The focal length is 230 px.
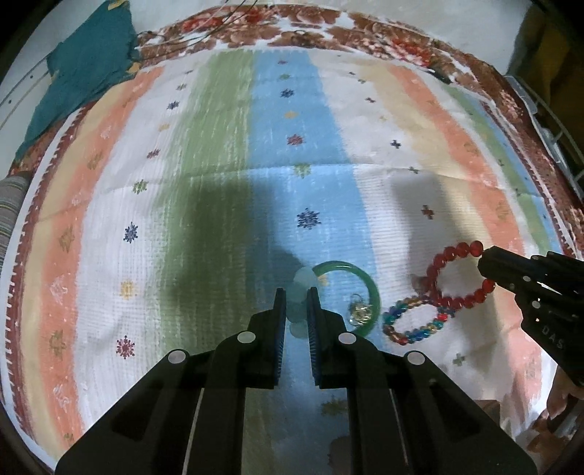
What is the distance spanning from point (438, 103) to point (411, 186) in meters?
0.328

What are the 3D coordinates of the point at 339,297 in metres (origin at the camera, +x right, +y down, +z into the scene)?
(0.038, 0.049, 0.190)

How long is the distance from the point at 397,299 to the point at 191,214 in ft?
0.710

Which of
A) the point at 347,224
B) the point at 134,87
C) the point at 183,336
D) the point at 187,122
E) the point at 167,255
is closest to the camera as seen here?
the point at 183,336

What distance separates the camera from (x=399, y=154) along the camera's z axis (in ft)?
0.865

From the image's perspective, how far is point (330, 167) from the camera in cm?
24.2

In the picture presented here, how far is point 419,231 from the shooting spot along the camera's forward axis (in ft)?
0.720

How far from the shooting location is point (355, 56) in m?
0.405

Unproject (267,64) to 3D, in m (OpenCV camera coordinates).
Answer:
(-0.057, -0.350, 0.341)

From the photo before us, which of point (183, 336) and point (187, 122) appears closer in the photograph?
point (183, 336)

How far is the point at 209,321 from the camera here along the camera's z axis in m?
0.169

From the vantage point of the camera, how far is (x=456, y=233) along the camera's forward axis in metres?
0.225

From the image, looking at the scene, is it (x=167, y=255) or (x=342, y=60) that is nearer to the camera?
(x=167, y=255)

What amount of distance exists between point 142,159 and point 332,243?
0.260 metres

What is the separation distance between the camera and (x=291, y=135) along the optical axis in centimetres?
26.1

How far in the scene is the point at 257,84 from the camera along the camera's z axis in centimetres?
30.7

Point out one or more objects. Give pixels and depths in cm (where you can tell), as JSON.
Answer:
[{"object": "multicoloured bead bracelet", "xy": [412, 322]}, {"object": "green bangle", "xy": [371, 289]}, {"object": "striped woven cloth", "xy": [219, 183], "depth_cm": 22.3}, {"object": "pale aqua bead bracelet", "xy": [300, 292]}, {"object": "teal cloth", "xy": [84, 73]}, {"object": "red bracelet", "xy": [458, 278]}]

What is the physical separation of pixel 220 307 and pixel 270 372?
0.414 feet
